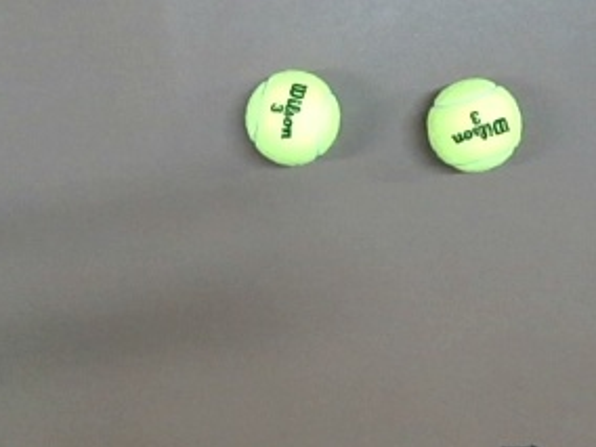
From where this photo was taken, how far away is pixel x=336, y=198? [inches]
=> 25.1 inches
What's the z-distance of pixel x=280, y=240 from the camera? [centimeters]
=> 64.5 centimeters
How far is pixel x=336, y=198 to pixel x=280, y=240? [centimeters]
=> 5.6 centimeters
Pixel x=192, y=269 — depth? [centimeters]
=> 64.9 centimeters
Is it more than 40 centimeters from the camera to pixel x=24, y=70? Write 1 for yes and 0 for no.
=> 1
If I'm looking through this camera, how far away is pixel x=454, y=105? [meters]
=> 0.574 meters
